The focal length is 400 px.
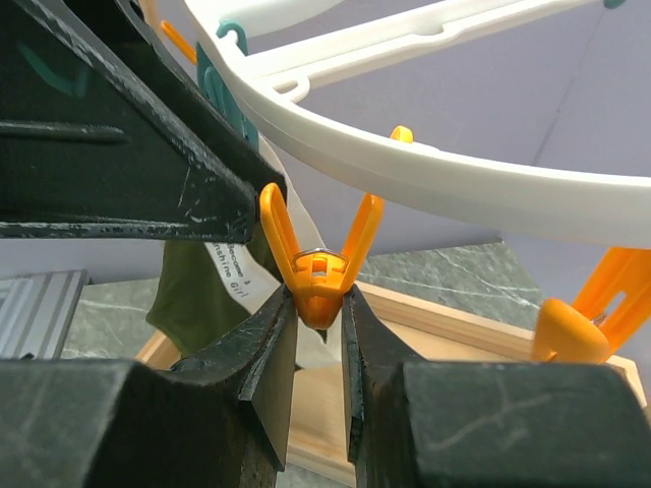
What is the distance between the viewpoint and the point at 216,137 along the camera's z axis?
12.2 centimetres

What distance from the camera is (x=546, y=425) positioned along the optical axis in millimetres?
31

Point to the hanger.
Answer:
(458, 179)

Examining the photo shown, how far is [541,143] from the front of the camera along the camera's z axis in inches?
24.85

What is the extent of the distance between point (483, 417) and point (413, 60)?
535mm

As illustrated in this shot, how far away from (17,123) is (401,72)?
1.578ft

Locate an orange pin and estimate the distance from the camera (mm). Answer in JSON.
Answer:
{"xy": [320, 276], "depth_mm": 127}

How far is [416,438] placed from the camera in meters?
0.030

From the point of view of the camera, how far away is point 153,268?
0.626 meters

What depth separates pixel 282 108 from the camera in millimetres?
104

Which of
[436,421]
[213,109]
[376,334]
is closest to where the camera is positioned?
[436,421]

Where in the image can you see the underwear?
(188, 300)

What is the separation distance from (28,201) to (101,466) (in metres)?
0.096

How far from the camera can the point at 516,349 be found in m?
0.527

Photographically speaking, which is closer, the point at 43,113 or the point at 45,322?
the point at 43,113

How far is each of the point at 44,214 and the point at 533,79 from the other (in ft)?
2.018

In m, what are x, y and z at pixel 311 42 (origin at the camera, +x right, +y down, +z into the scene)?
(-0.007, -0.067, 0.132)

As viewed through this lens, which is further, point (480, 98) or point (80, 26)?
point (480, 98)

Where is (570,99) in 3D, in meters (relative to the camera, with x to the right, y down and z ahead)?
(0.344, -0.208, 0.575)

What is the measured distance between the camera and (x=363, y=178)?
0.094 metres
